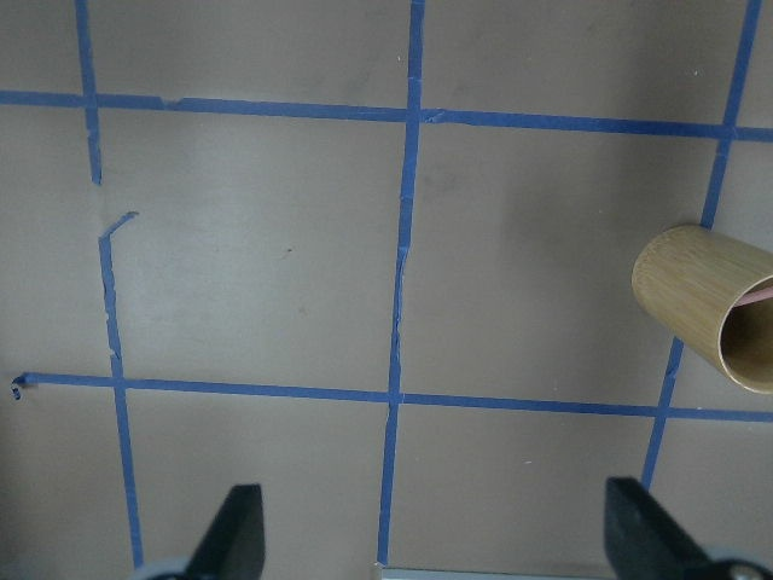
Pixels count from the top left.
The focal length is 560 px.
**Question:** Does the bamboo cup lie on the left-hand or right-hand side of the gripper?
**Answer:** right

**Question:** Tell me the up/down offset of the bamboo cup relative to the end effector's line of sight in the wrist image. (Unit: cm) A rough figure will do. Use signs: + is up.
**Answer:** 5

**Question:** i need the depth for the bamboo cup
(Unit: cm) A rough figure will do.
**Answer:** 38

